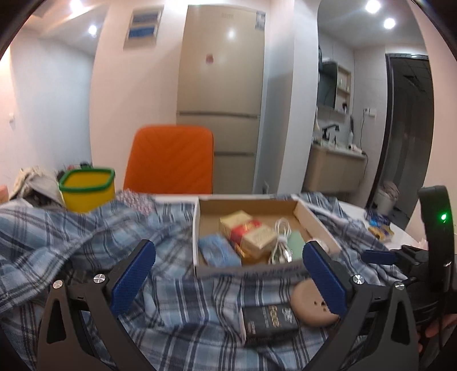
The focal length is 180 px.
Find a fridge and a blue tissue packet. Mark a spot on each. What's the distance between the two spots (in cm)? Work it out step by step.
Fridge: at (221, 64), depth ≈ 84.6 cm
Blue tissue packet: at (216, 250), depth ≈ 25.0 cm
Difference in the image plane ≈ 83.3 cm
Depth difference = 84.6 - 25.0 = 59.6 cm
Total distance = √(difference in the image plane² + depth difference²) = √(83.3² + 59.6²) = 102.4 cm
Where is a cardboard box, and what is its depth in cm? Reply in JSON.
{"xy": [210, 207], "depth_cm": 37.5}
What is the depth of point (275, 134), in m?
1.358
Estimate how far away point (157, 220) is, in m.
0.344
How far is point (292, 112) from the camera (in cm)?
112.5
